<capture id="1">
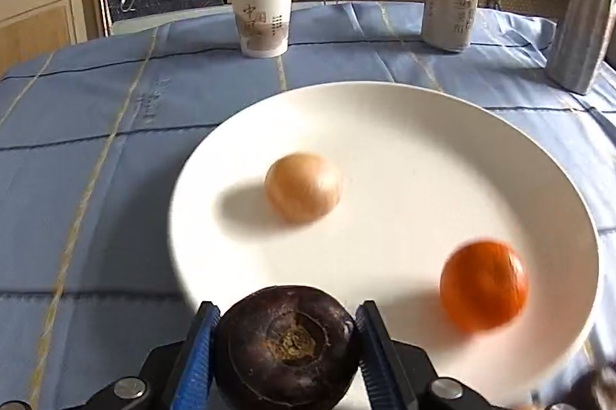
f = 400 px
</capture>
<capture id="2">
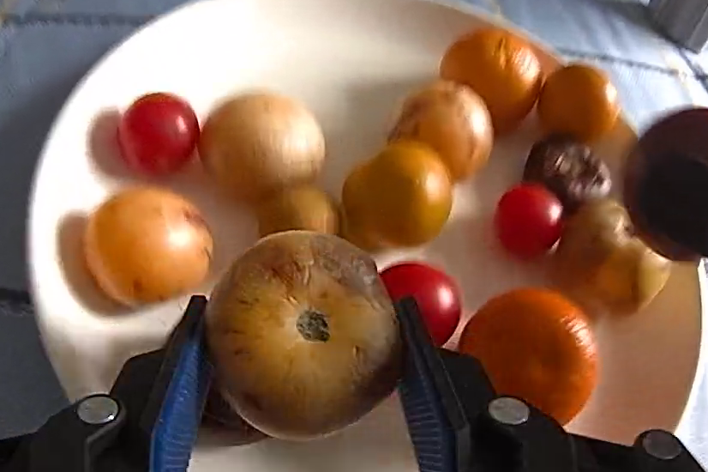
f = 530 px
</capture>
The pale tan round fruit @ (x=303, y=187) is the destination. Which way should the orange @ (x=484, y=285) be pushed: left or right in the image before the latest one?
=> left
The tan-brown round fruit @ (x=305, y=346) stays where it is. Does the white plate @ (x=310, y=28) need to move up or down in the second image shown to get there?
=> down
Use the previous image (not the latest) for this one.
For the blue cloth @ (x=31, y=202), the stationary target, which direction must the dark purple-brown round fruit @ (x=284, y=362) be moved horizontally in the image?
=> left
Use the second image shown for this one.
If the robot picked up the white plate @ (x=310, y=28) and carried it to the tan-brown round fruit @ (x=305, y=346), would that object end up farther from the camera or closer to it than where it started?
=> closer
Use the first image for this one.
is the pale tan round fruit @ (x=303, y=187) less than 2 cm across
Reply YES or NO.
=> NO
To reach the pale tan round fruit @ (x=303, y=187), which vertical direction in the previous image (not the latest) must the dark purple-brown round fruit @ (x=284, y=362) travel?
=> up
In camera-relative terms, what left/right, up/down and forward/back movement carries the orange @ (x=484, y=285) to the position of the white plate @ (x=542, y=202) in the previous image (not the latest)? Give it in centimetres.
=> right: 8.4; up: 4.0; forward: 6.9
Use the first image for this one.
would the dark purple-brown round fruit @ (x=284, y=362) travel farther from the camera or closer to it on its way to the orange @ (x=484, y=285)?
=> farther
